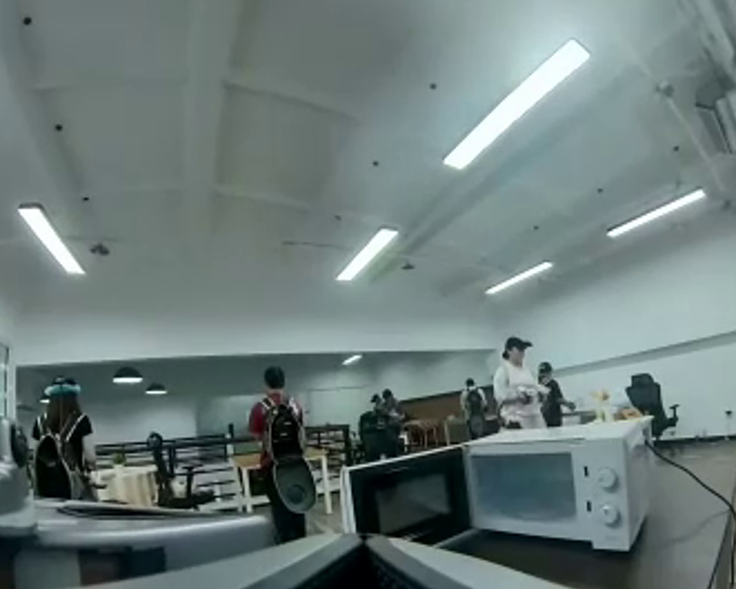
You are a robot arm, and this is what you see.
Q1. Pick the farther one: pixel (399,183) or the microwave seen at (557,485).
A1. pixel (399,183)

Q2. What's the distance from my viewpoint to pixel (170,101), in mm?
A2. 2568

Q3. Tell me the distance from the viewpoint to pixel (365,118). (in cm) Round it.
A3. 314

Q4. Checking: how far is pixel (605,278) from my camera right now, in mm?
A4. 4841

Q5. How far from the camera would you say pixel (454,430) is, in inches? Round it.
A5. 240

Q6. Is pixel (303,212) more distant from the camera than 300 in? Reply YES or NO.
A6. NO.

